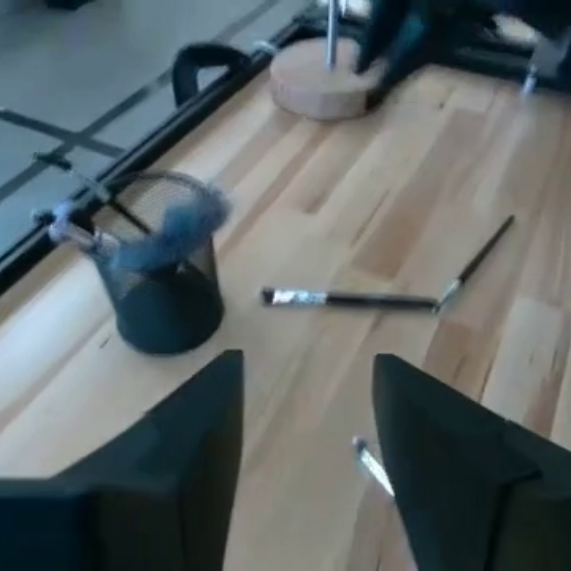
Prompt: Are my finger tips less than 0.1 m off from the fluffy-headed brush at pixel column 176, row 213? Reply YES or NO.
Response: NO

